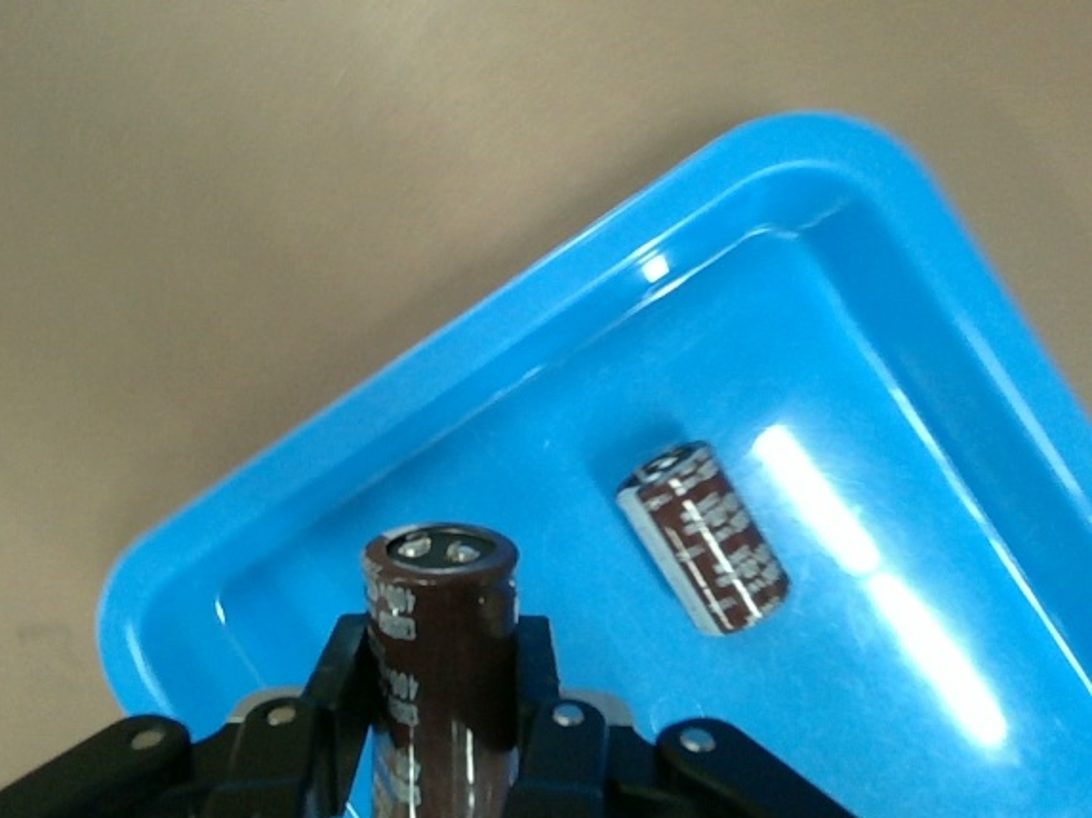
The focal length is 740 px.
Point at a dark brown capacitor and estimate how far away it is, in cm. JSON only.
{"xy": [679, 500], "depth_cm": 19.2}
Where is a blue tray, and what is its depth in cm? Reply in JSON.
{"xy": [789, 306], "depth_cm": 21.3}
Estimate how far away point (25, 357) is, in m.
0.243
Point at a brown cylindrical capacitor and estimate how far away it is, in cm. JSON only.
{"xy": [441, 588], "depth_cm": 13.1}
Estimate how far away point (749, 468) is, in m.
0.218
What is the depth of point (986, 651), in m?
0.215
